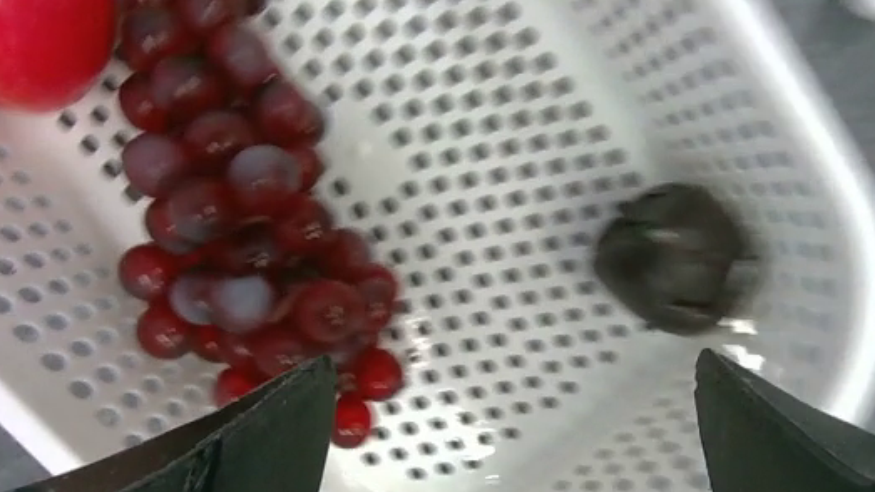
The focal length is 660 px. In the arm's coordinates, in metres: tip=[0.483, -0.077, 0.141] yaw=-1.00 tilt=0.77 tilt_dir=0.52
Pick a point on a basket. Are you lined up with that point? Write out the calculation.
Basket: at (872, 280)
Spot straight below the gripper: (503, 302)
Error right in the picture ≈ 0.114 m
Error up in the picture ≈ 0.015 m
Picture right, in the arm's axes = (cos(yaw), sin(yaw)) = (cos(-1.00), sin(-1.00)) = (0.540, -0.841)
Picture up, in the arm's axes = (-sin(yaw), cos(yaw)) = (0.841, 0.540)
Move = error right × picture right + error up × picture up = 0.114 × (0.540, -0.841) + 0.015 × (0.841, 0.540) = (0.074, -0.088) m
New position = tip + move = (0.483, -0.077) + (0.074, -0.088) = (0.557, -0.165) m
Distance to move = √(0.074² + (-0.088)²) = 0.115 m
Lined up (within 0.02 m)? 0.115 ≥ 0.02, so no
